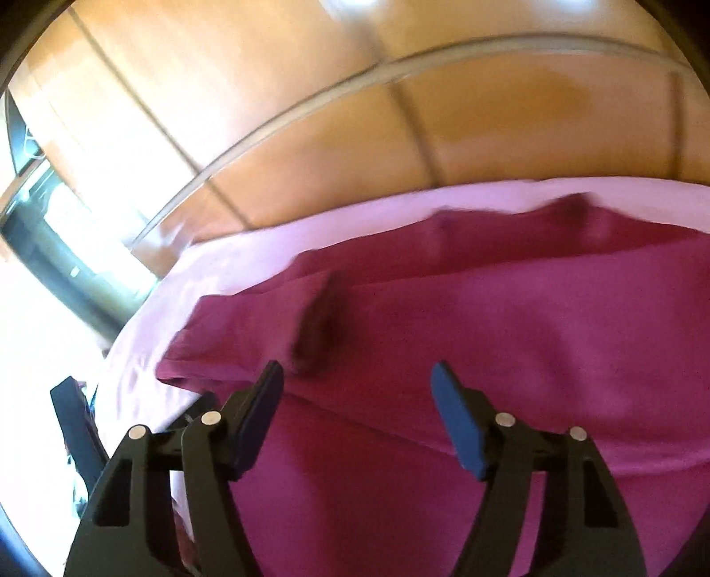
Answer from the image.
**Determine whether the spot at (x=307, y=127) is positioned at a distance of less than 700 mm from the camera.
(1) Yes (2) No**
(1) Yes

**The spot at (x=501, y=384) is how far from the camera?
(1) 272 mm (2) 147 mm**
(2) 147 mm

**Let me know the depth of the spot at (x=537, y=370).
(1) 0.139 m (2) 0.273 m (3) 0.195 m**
(1) 0.139 m

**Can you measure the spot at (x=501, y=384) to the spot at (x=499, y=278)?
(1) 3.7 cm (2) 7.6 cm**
(2) 7.6 cm

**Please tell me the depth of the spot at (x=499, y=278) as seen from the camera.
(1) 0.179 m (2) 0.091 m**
(1) 0.179 m

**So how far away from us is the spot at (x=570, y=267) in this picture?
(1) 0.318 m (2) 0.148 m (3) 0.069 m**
(2) 0.148 m

